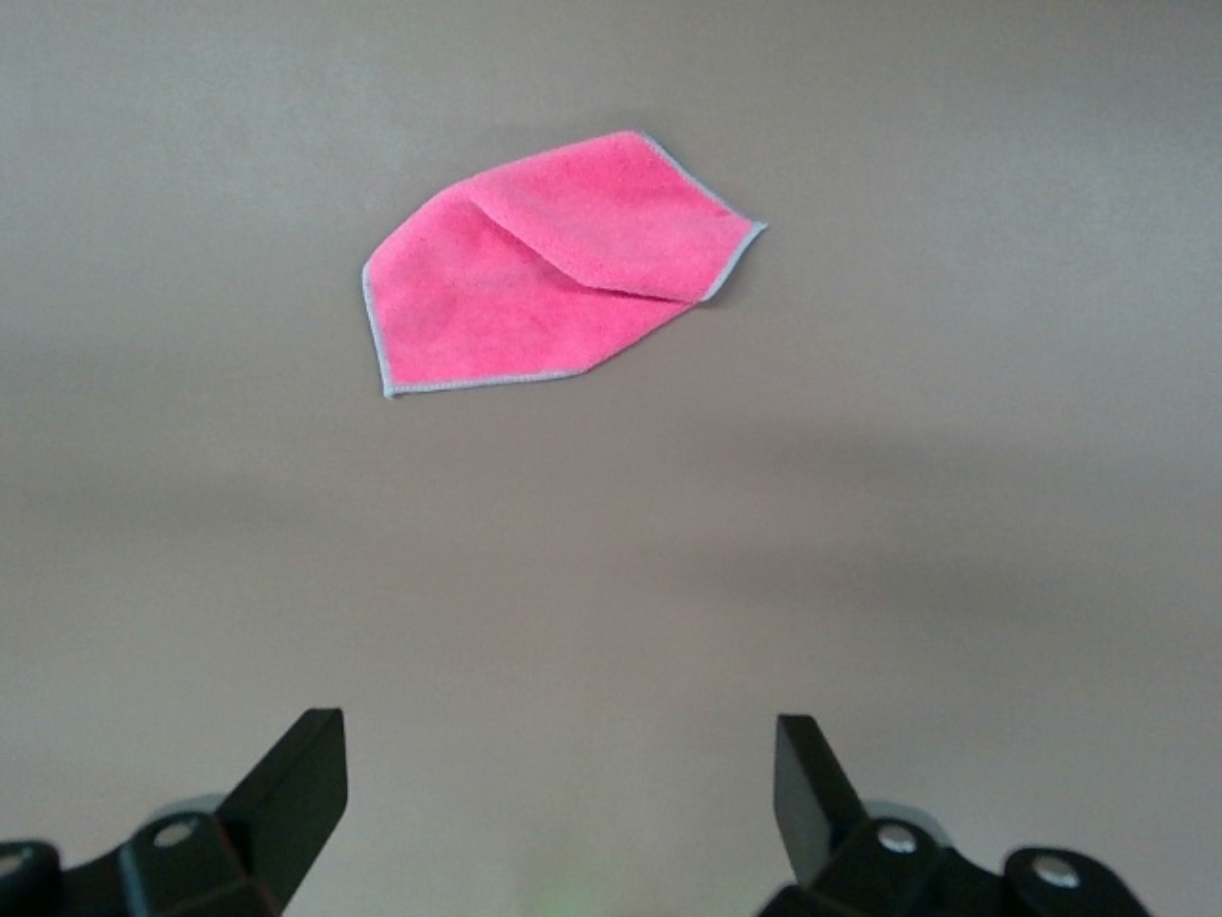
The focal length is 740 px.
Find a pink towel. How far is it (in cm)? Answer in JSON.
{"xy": [541, 266], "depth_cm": 49.0}
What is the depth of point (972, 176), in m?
0.479
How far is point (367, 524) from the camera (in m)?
0.541
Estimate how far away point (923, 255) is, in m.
0.493
